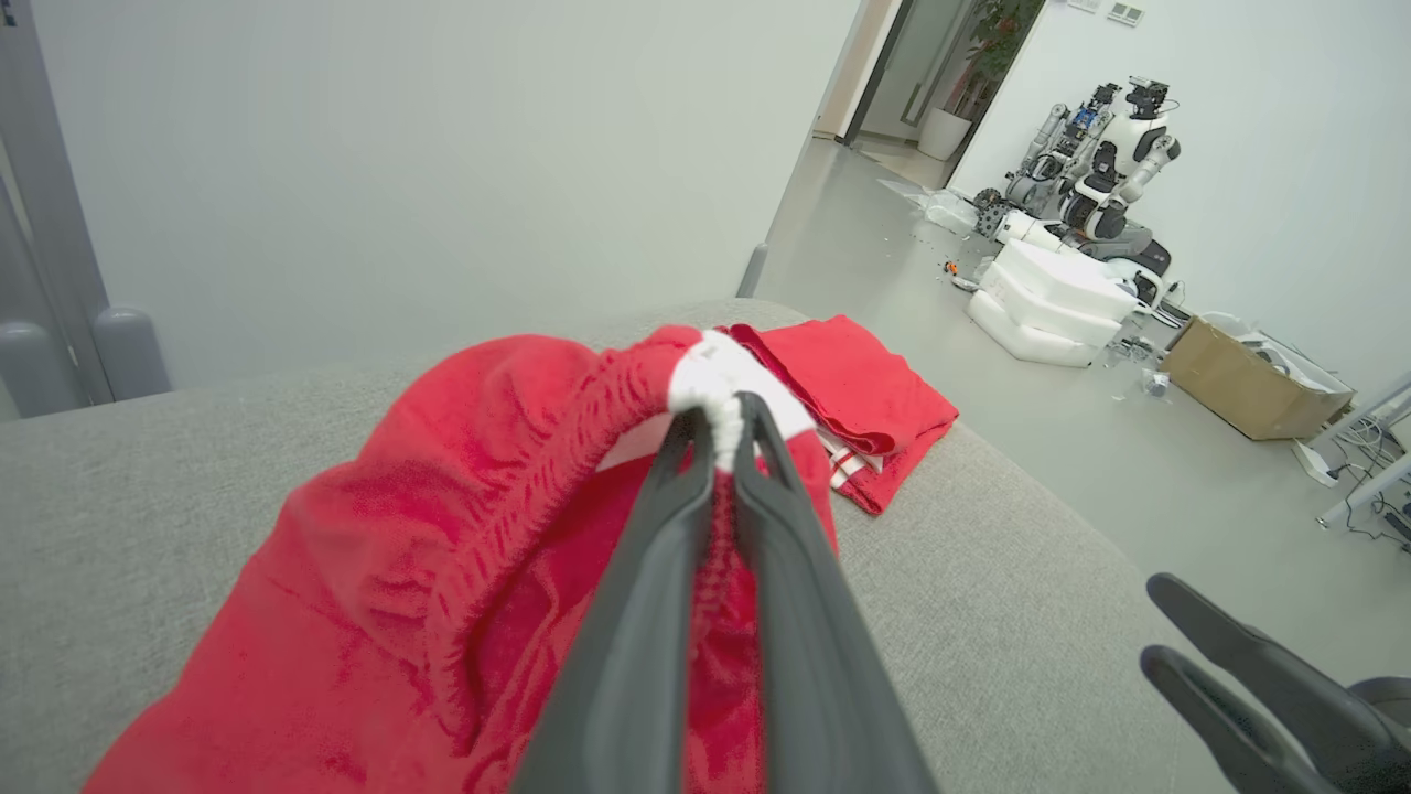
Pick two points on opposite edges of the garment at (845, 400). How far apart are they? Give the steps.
Real size ≈ 15.0 cm
Edge pixels: (773, 330), (914, 466)
Apparent size = √((914 - 773)² + (466 - 330)²) = 196 px
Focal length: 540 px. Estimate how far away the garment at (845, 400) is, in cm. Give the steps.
Depth = focal length × real size / apparent size = 540 × 15.0 / 196 = 41.3 cm
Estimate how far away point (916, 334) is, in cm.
174.0
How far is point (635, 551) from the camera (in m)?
0.069
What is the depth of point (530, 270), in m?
0.740
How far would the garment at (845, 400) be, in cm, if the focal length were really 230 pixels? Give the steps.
Depth = focal length × real size / apparent size = 230 × 15.0 / 196 = 17.6 cm
